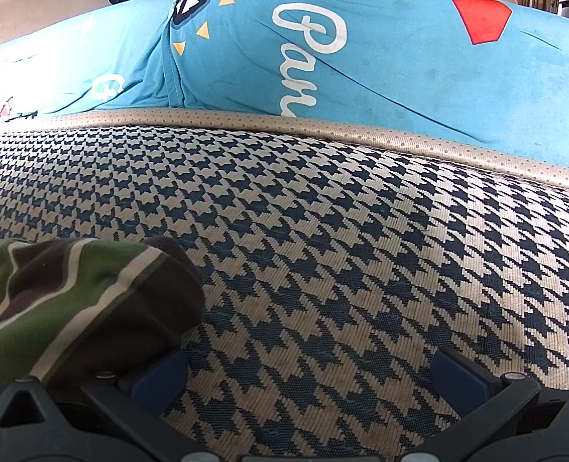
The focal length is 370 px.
point (449, 227) depth (cm) = 21.2
point (366, 216) z distance from camera (cm) = 22.3
point (406, 371) depth from viewpoint (cm) = 13.6
point (564, 101) distance from viewpoint (cm) = 26.6
